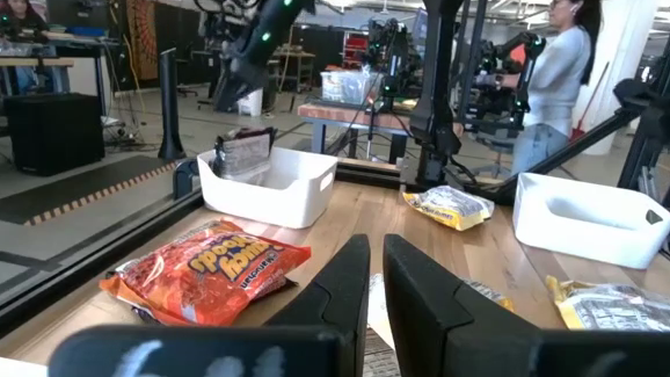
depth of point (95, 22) approx. 388 cm
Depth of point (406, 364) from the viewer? approx. 8 cm
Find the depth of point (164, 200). approx. 283 cm
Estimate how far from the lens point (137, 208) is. approx. 266 cm
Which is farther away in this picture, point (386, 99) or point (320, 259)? point (386, 99)
